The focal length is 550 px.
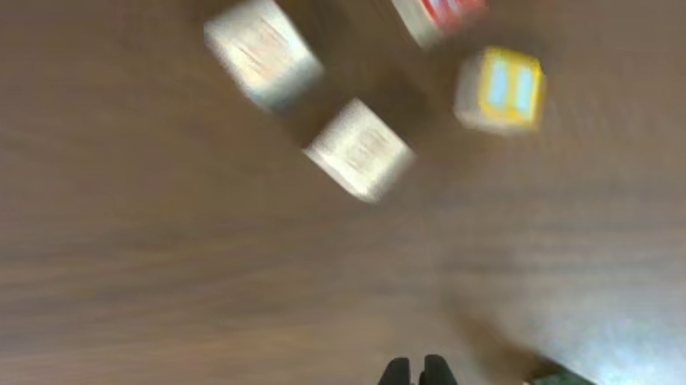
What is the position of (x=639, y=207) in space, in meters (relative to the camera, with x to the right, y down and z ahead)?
(0.173, 0.009, 0.301)

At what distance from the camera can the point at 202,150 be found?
0.264m

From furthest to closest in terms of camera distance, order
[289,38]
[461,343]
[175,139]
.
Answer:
[461,343] > [175,139] > [289,38]

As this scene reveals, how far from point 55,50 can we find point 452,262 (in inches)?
8.11

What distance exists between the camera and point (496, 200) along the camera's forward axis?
0.941 ft

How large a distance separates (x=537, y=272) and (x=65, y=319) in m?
0.227

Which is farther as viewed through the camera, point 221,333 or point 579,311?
point 579,311

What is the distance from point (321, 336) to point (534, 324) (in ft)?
0.378

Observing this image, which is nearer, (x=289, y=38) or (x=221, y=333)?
(x=289, y=38)

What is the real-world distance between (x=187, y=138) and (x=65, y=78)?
55mm

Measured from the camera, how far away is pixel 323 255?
0.892 feet

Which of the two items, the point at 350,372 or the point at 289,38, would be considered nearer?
the point at 289,38

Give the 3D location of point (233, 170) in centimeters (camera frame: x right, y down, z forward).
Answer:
(-5.0, -1.0, 26.6)

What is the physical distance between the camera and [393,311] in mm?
277

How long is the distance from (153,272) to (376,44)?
0.150 m

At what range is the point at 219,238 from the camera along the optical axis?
0.265 metres

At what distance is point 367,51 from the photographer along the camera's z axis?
0.277 metres

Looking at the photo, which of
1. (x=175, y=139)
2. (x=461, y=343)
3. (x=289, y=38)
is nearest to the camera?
(x=289, y=38)

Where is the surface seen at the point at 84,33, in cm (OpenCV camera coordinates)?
(-11.1, -6.9, 25.7)

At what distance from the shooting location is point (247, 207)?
0.875 feet

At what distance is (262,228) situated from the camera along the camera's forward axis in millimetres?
268

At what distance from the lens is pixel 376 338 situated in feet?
0.904

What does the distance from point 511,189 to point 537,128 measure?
0.122 ft
